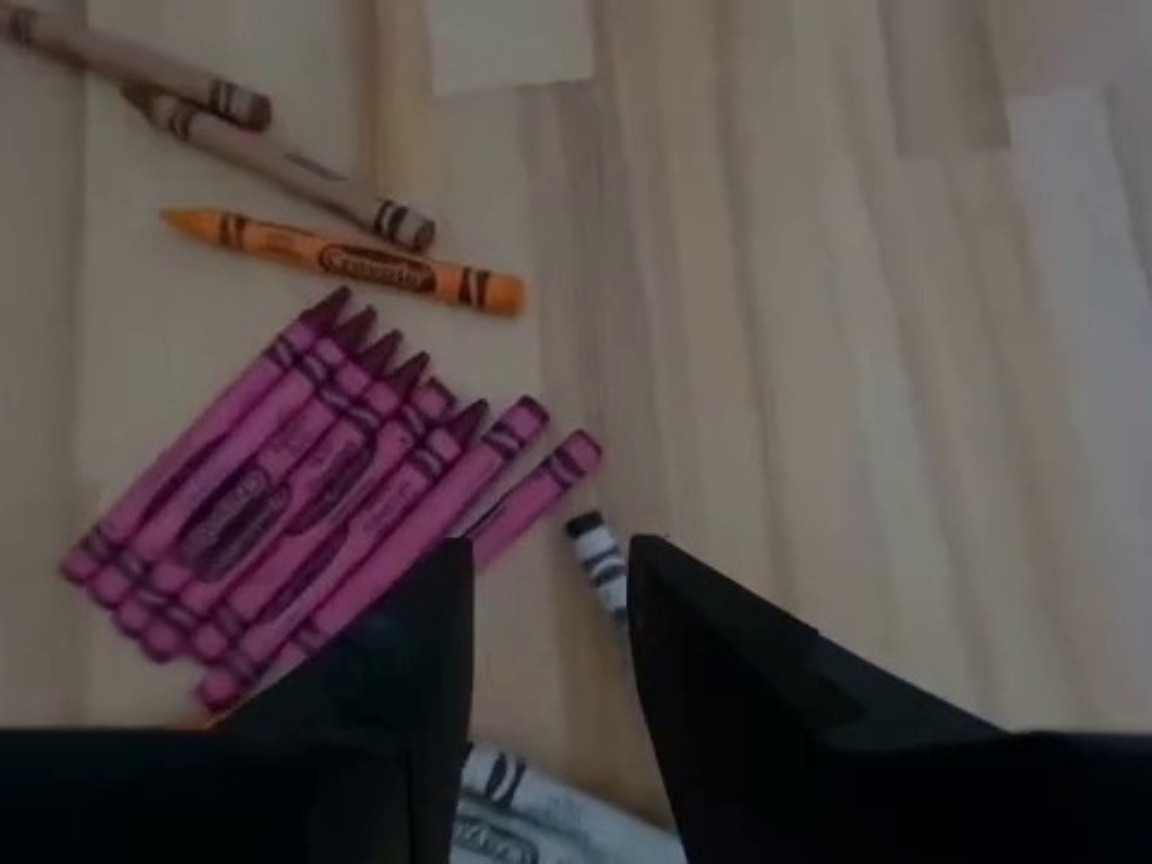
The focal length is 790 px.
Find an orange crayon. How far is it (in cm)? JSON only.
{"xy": [464, 286], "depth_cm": 18.4}
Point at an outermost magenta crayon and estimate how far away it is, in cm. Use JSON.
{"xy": [416, 531], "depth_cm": 17.4}
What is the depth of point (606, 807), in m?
0.166
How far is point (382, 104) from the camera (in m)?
0.200
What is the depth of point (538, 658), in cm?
17.4
